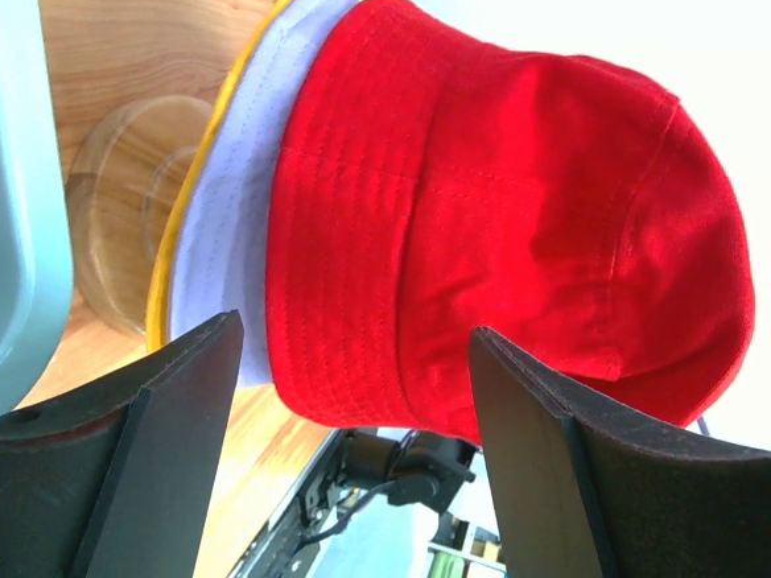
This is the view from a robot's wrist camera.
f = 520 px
so is the yellow cloth located at (x=159, y=288) left of the tool tip or what
True or false? True.
Find the depth of the yellow cloth located at (x=159, y=288). (in cm) A rough figure will do. It's 18 cm away.
